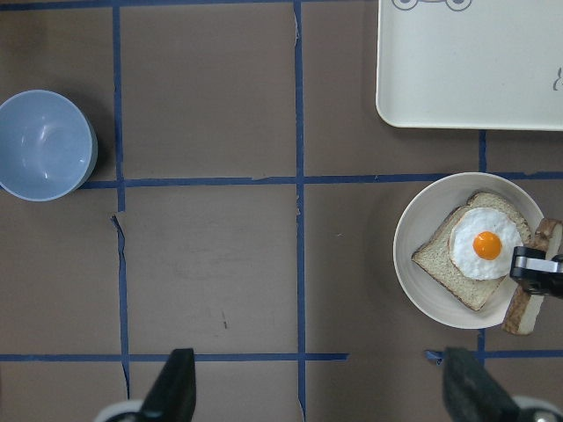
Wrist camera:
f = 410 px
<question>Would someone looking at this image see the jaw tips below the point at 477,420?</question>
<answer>No.</answer>
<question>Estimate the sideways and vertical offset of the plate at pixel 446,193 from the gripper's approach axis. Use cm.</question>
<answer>Right: 19.4 centimetres, up: 4.0 centimetres.</answer>
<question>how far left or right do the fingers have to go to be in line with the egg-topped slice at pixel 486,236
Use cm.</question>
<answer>Right: 23.6 centimetres.</answer>
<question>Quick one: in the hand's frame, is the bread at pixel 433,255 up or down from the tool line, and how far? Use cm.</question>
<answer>Down: 3.8 centimetres.</answer>
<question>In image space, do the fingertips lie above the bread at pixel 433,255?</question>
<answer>No.</answer>
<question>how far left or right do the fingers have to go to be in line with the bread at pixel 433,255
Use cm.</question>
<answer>Right: 17.5 centimetres.</answer>
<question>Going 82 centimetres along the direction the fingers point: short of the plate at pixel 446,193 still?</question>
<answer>No.</answer>
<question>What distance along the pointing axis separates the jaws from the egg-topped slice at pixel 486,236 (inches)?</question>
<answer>13.8 inches.</answer>
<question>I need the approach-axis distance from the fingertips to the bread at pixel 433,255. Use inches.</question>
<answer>14.2 inches.</answer>
